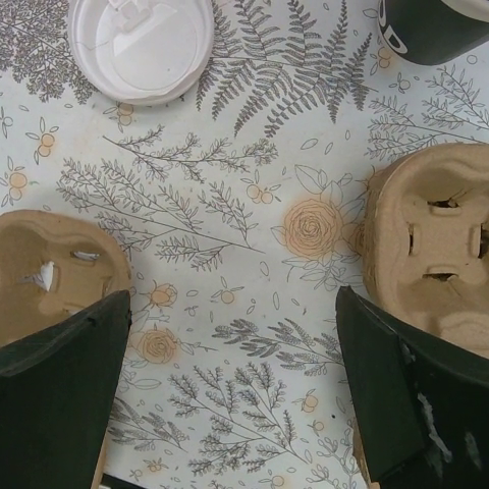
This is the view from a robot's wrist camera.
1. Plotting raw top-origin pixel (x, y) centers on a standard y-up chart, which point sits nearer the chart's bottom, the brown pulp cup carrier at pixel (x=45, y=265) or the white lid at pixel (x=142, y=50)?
The white lid.
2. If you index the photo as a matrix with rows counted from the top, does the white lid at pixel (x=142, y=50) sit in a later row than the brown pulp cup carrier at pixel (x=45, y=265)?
No.
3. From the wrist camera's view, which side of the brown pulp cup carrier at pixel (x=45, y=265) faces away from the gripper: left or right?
Left.
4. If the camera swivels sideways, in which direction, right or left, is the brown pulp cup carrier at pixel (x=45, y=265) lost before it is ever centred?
Right.
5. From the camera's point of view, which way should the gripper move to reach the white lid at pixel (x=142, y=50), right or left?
Left.
